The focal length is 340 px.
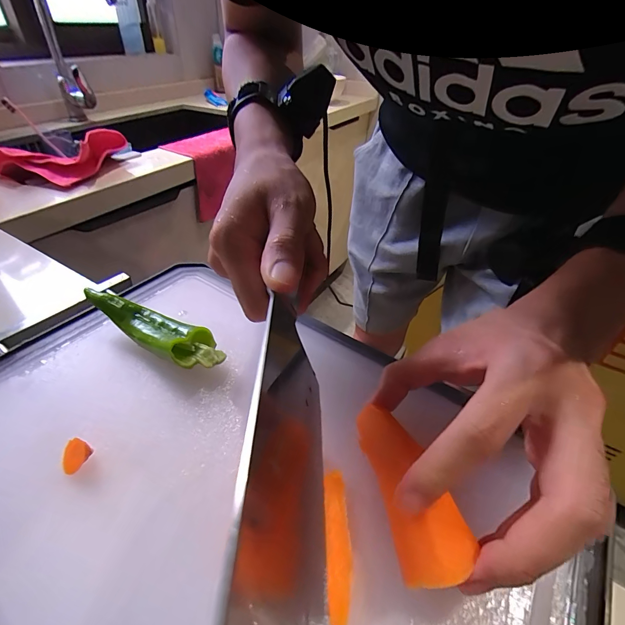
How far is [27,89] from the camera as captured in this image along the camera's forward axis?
0.827 m

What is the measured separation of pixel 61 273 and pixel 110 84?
0.709 metres

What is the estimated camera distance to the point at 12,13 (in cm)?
81.5

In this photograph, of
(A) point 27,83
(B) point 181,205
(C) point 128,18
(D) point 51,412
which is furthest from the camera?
(C) point 128,18

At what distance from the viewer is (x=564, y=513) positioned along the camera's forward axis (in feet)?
0.435

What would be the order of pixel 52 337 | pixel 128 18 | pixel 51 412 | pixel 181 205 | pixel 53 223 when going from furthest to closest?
1. pixel 128 18
2. pixel 181 205
3. pixel 53 223
4. pixel 52 337
5. pixel 51 412

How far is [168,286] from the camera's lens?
323 millimetres

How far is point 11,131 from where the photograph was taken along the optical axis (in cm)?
81.1

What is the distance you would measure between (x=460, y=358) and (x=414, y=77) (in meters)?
0.219

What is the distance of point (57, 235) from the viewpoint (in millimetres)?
527

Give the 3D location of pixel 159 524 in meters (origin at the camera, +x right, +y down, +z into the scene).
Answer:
(-0.082, 0.112, 0.173)

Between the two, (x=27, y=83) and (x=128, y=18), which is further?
(x=128, y=18)

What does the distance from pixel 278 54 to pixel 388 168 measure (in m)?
0.240

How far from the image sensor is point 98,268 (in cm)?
59.9

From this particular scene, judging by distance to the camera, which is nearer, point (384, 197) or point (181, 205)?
point (384, 197)

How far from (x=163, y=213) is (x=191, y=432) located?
2.051ft

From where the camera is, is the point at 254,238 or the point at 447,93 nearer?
the point at 254,238

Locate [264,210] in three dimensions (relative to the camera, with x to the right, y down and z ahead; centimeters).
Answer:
(-2.8, -5.8, 19.5)

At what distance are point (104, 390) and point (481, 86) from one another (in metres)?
0.336

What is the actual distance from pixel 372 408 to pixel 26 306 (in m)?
1.375

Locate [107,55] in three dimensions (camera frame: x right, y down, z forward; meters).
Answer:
(-0.598, -0.748, 0.961)

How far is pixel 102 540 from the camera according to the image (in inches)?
6.50

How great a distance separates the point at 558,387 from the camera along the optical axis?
16.2cm
